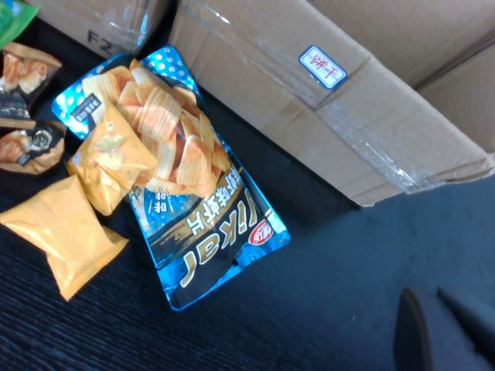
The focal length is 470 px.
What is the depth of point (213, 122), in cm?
51.6
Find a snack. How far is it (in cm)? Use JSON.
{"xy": [32, 150], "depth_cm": 40.8}
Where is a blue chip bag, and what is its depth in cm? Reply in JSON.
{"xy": [206, 220], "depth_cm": 42.6}
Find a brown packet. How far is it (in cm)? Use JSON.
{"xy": [57, 220], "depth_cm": 39.8}
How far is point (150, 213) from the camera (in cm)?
42.7
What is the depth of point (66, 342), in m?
0.401
